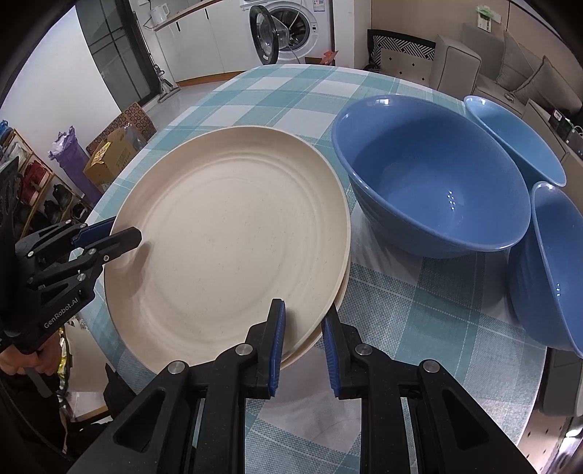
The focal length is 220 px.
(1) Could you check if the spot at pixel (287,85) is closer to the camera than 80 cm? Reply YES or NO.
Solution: YES
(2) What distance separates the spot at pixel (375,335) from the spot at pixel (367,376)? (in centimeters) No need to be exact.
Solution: Close to 10 cm.
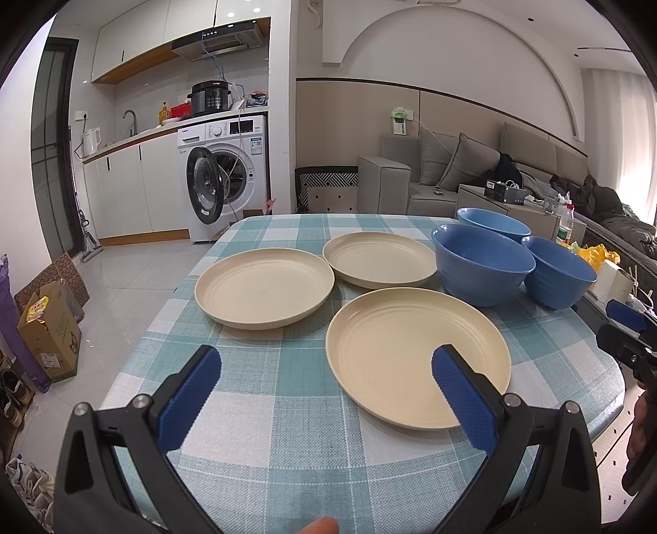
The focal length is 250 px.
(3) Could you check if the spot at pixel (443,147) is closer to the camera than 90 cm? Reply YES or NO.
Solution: NO
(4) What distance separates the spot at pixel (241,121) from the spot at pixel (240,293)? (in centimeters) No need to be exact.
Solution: Close to 137 cm.
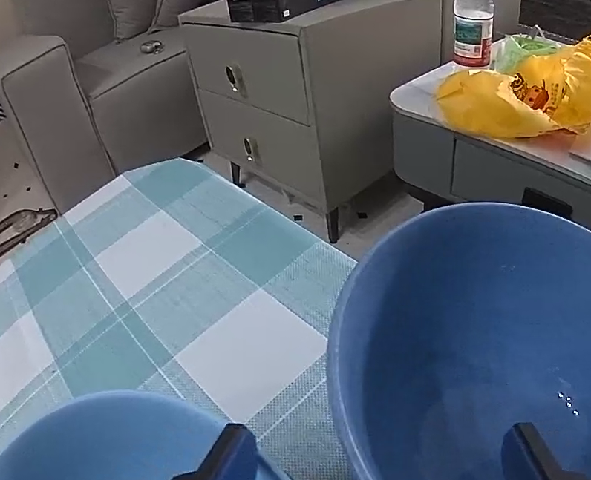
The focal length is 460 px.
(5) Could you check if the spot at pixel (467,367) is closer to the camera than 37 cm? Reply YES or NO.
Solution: YES
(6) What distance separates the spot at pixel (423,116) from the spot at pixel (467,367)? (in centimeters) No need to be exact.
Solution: Close to 51 cm.
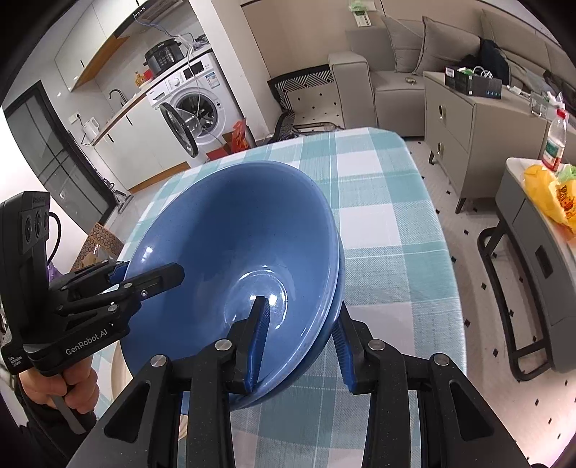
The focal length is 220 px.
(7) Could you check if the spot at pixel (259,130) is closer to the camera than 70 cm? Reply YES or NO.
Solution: NO
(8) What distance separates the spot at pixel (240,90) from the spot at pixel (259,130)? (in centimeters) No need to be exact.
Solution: Close to 33 cm.
